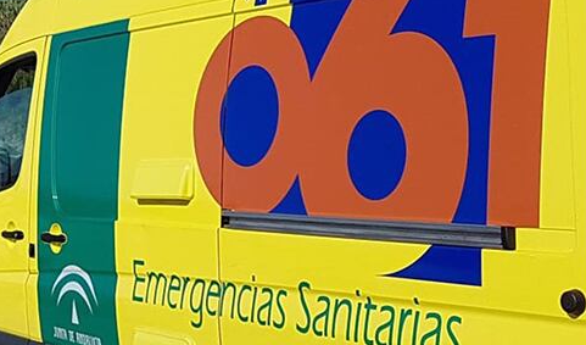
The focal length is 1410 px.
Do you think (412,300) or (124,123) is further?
(124,123)

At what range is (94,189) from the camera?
232 inches

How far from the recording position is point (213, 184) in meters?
5.15

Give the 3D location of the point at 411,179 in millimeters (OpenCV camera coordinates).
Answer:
(355, 22, 4272)

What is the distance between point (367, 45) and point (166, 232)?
1.30 m

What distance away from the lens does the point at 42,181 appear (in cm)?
633

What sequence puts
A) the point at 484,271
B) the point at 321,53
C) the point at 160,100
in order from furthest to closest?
the point at 160,100 > the point at 321,53 > the point at 484,271

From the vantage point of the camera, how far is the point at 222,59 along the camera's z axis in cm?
516

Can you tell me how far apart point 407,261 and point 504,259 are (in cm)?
41

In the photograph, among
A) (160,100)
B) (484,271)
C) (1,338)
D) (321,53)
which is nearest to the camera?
(484,271)

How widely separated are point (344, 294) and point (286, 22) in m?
1.00

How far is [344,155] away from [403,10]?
1.67 feet

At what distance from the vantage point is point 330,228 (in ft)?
15.0

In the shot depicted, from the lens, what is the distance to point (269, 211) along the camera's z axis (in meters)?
4.86

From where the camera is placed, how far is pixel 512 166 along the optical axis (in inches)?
155

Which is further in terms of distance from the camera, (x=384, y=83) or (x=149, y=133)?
(x=149, y=133)

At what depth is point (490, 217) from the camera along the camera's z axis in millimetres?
3977

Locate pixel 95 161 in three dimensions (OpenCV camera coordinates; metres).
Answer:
(-0.84, -0.05, 5.92)

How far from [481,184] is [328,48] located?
0.86 metres

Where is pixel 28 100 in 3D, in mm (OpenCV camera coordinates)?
(-1259, -343, 6642)

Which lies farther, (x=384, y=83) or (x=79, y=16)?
(x=79, y=16)

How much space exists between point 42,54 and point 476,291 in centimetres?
319

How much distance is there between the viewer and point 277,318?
15.7 ft
